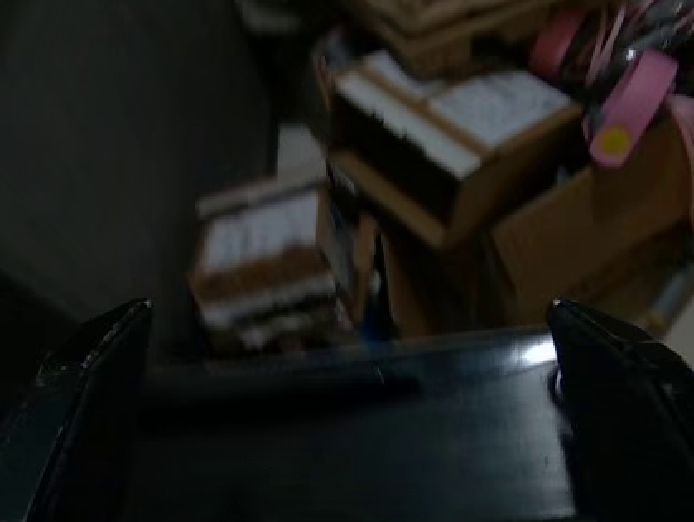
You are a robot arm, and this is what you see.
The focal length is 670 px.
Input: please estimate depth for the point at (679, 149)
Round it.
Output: 80cm
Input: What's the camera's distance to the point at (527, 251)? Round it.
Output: 81cm
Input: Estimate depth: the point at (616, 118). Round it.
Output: 72cm
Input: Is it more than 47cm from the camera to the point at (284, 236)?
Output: Yes
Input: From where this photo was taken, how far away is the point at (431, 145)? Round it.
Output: 72cm
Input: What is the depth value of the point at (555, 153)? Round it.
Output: 80cm
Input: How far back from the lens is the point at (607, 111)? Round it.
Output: 74cm
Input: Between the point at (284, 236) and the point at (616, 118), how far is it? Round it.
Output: 39cm
